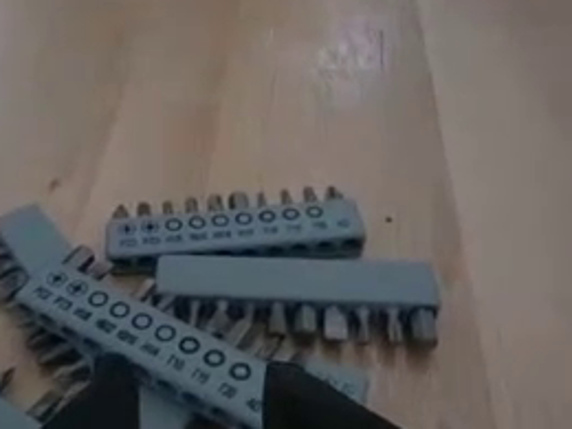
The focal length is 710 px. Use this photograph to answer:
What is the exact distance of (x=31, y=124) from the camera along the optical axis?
29.4 centimetres

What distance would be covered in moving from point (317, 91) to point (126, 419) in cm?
24.6

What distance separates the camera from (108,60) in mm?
333

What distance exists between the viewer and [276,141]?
0.941 ft

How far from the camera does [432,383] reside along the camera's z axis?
20.6 cm

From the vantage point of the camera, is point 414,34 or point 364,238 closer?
point 364,238

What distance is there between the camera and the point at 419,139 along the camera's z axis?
0.290 meters

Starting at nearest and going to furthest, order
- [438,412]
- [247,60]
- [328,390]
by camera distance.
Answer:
[328,390] → [438,412] → [247,60]

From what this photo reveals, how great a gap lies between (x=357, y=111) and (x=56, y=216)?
12.9 cm

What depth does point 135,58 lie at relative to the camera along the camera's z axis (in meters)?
0.332

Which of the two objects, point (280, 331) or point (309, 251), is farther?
point (309, 251)

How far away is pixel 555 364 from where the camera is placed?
0.700 feet

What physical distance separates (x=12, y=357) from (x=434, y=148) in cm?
17.2

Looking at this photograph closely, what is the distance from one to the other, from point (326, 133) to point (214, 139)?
0.143ft

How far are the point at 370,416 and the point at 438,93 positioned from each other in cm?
24.2

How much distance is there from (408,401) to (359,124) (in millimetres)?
129

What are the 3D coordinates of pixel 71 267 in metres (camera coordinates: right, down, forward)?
(-0.065, 0.016, 0.210)

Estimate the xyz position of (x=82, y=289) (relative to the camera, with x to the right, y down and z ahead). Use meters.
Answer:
(-0.059, 0.021, 0.200)

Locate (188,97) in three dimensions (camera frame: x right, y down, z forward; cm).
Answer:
(-4.3, -5.0, 30.9)

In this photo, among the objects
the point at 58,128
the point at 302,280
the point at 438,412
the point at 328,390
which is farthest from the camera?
the point at 58,128

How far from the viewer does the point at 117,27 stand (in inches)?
14.03

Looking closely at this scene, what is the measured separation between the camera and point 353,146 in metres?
0.285
